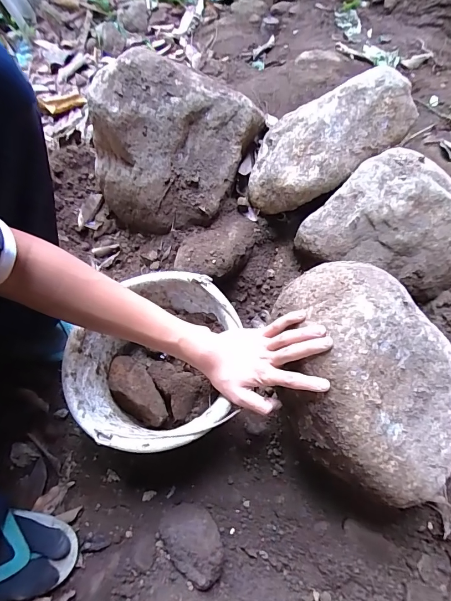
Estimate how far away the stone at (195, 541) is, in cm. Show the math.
Endpoints: (172, 507), (211, 587)
Real size ≈ 12.6 cm
Apparent size = √((211 − 172)² + (587 − 507)²) = 89 px
Focal length ≈ 360 px
Depth = focal length × real size ÷ apparent size = 360 × 12.6 ÷ 89 = 51.0 cm
